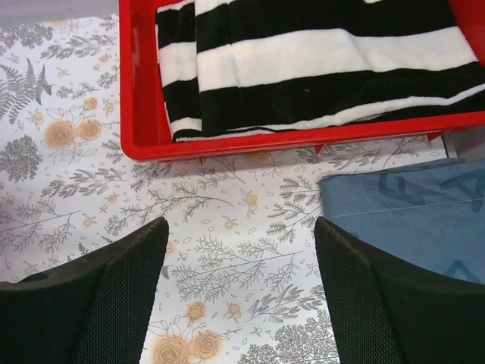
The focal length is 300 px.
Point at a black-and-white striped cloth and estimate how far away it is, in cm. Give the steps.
Pixel: (250, 67)
Edges: (161, 72), (469, 46)
Size in pixels = sqrt((469 - 161)^2 + (72 - 46)^2) = 309 px
Real size: about 38.5 cm
Depth = focal length * real size / size in pixels = 300 * 38.5 / 309 = 37.4 cm
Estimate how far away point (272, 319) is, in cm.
34.3
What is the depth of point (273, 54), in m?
0.357
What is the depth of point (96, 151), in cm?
38.9
